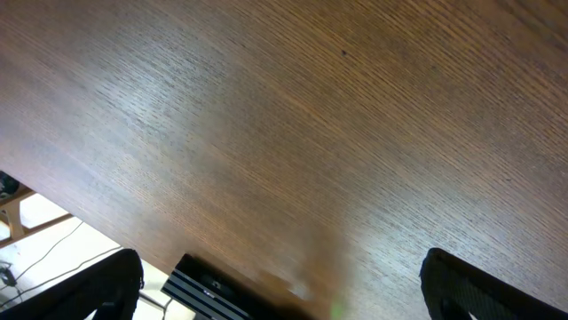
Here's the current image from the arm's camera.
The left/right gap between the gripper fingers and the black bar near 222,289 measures 69 millimeters to the left.
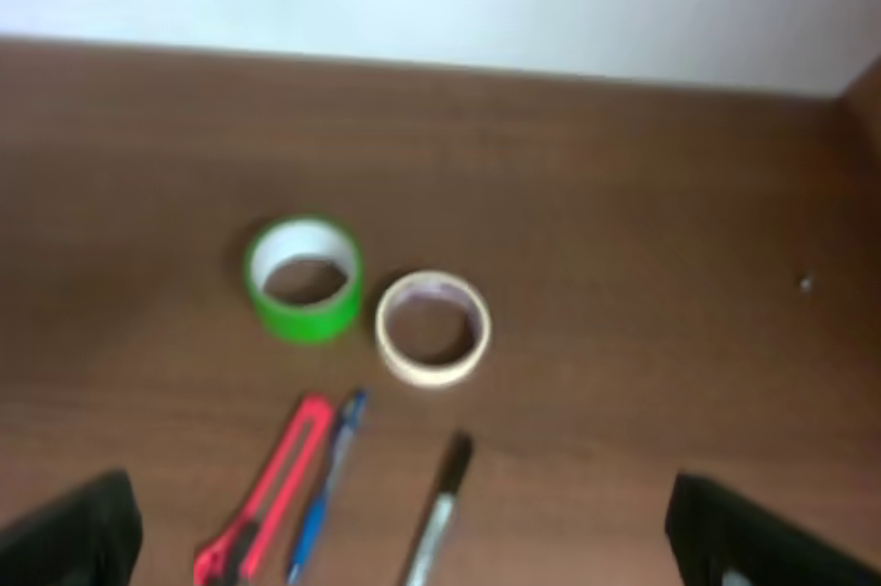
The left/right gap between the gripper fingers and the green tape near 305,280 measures 91 millimeters to the left.
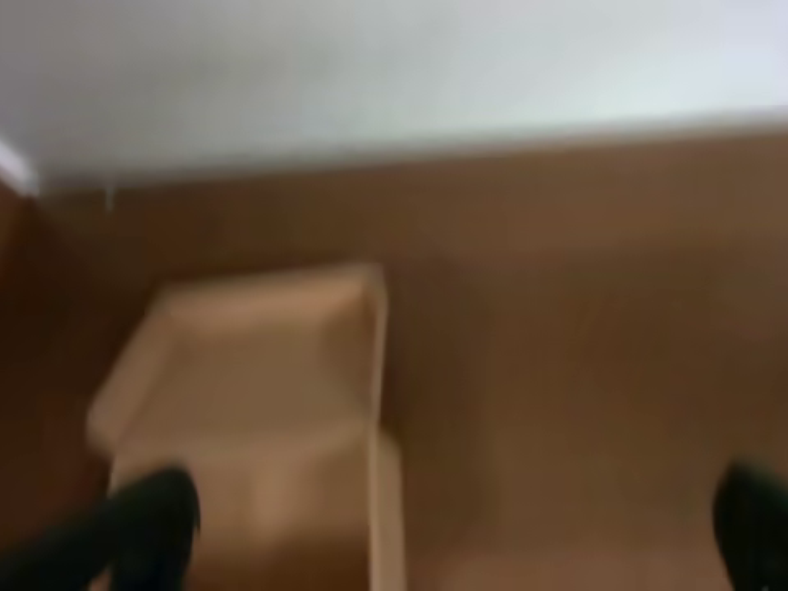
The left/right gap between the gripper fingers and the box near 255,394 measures 171 millimeters to the left.
